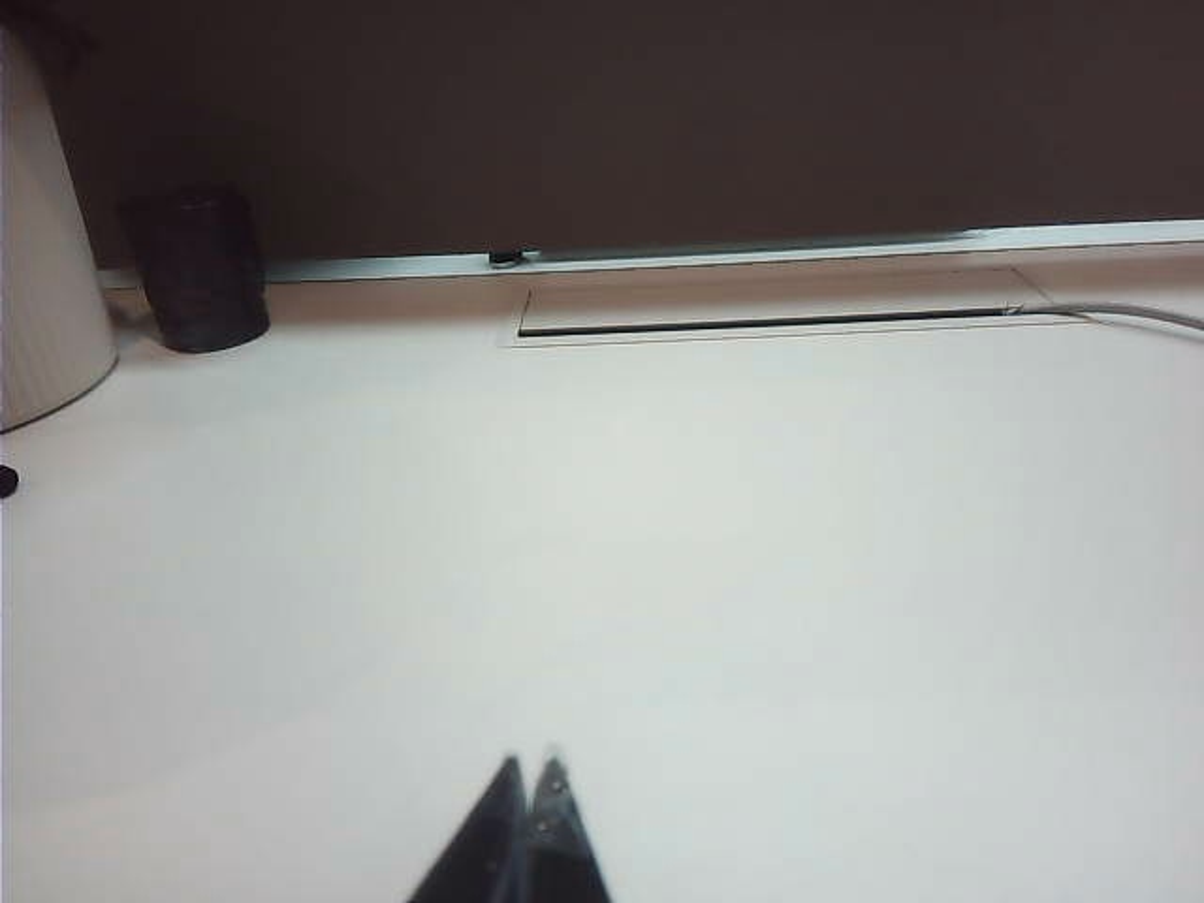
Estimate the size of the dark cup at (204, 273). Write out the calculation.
Real size ≈ 11.0 cm
Edges: (177, 191), (229, 348)
Size in the image = sqrt((229 - 177)^2 + (348 - 191)^2) = 165 px
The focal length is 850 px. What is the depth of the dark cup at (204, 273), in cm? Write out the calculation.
Depth = focal length * real size / size in the image = 850 * 11.0 / 165 = 56.7 cm
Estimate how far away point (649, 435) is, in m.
0.474
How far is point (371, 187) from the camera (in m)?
0.676
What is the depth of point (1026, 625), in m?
0.329
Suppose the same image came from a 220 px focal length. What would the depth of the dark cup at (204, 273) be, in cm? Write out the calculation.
Depth = focal length * real size / size in the image = 220 * 11.0 / 165 = 14.7 cm
